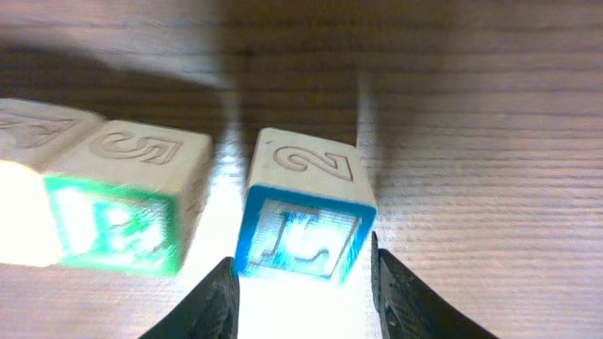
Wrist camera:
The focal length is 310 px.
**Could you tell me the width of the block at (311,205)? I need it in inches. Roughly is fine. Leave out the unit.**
1

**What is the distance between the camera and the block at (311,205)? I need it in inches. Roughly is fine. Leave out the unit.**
3

